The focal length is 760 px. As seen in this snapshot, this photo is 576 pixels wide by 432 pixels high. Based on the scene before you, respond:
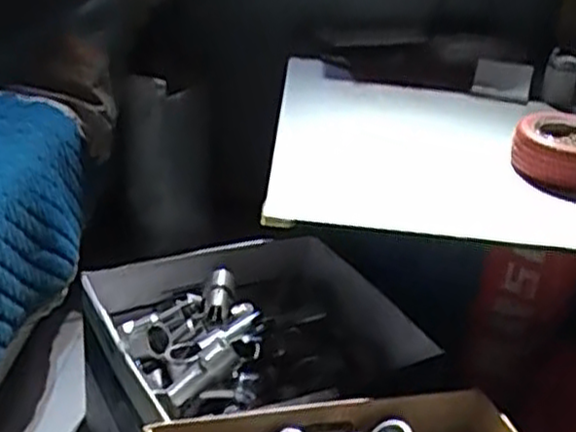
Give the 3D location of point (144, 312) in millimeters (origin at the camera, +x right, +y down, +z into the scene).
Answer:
(-188, 127, 999)

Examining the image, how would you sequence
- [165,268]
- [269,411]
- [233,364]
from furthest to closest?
1. [165,268]
2. [233,364]
3. [269,411]

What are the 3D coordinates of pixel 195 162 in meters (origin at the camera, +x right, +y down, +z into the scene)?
(-0.146, -0.085, 1.195)

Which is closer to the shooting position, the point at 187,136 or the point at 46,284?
the point at 46,284

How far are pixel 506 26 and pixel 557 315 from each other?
2.142ft

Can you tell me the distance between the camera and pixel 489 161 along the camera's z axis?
1059mm

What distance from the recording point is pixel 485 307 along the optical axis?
923mm

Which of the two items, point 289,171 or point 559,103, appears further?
point 559,103

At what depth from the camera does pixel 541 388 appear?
3.098 ft

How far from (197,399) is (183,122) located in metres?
0.415

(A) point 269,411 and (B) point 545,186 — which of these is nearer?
(A) point 269,411

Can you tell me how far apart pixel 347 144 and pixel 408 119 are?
125mm

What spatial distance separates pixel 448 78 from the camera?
43.58 inches

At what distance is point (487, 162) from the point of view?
3.468 ft

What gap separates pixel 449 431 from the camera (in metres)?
0.826

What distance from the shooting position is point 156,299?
1.018 metres

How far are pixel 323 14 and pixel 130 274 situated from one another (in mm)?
579

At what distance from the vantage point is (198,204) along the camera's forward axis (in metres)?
1.267

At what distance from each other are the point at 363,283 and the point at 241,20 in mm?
430

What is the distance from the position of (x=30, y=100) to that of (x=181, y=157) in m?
0.278

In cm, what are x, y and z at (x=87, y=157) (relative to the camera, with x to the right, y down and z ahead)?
(-26.9, -7.9, 102.3)

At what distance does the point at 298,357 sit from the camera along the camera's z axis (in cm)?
96.2

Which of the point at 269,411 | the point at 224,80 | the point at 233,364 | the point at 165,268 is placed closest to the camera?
the point at 269,411
